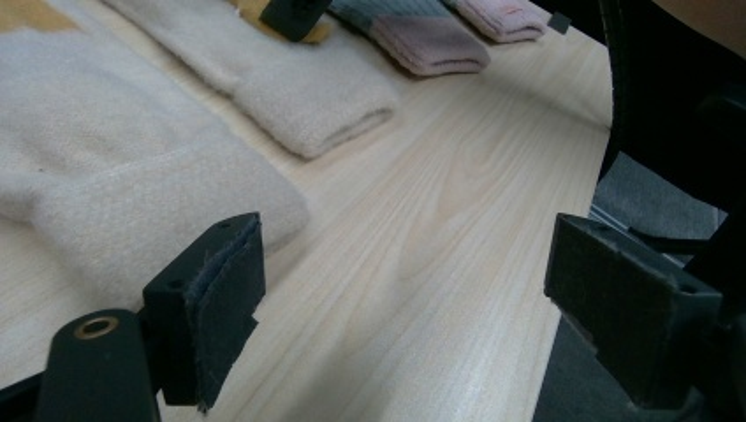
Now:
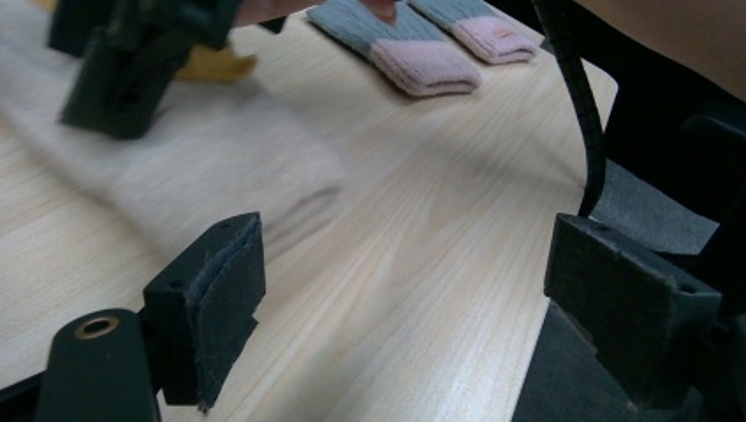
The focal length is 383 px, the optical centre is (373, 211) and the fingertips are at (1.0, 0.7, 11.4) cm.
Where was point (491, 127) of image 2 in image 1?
[500, 108]
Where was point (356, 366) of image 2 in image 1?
[364, 369]
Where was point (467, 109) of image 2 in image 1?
[474, 89]
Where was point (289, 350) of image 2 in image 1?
[291, 353]
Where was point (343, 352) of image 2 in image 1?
[350, 354]
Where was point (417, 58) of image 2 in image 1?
[421, 35]
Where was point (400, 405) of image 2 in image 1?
[412, 412]
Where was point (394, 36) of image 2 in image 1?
[397, 11]
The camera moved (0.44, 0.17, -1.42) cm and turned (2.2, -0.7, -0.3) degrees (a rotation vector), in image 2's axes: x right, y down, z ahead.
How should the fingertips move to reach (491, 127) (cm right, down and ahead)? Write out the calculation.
In image 1: (500, 108)
Lens distortion: small
Corrected for the turn = (500, 108) rotated by (-2.2, 0.7, 0.3) degrees = (504, 124)
Shift in x = 504 − 491 = 13 px
Pixels from centre = 504 − 373 = 131 px
Depth = (focal length × move right − pixels from centre × move ahead) / shift = (383 × 0.44 − 131 × (-1.42)) / 13 = (168.52 − (-186.02)) / 13 = 354.54 / 13 = 27.3 cm
Right of the camera = (x − centre x) × depth / focal length = (491 − 373) × 27.3 / 383 = 8.4 cm
Down from the camera = (y − centre y) × depth / focal length = (127 − 211) × 27.3 / 383 = -6.0 cm
Offset = (right, down, depth) − fingertips = (8.4, -6.0, 27.3) − (1.0, 0.7, 11.4) = (7.4, -6.7, 15.9) cm
Is that point where the fingertips would close? no
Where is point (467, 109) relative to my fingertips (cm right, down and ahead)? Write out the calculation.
In image 1: (474, 89)
Lens distortion: small
Corrected for the turn = (474, 89) rotated by (-2.2, 0.7, 0.3) degrees = (478, 105)
Shift in x = 478 − 467 = 11 px
Pixels from centre = 478 − 373 = 105 px
Depth = (focal length × move right − pixels from centre × move ahead) / shift = (383 × 0.44 − 105 × (-1.42)) / 11 = (168.52 − (-149.1)) / 11 = 317.62 / 11 = 28.9 cm
Right of the camera = (x − centre x) × depth / focal length = (467 − 373) × 28.9 / 383 = 7.1 cm
Down from the camera = (y − centre y) × depth / focal length = (109 − 211) × 28.9 / 383 = -7.7 cm
Offset = (right, down, depth) − fingertips = (7.1, -7.7, 28.9) − (1.0, 0.7, 11.4) = (6.1, -8.4, 17.5) cm
Is that point where the fingertips would close? no
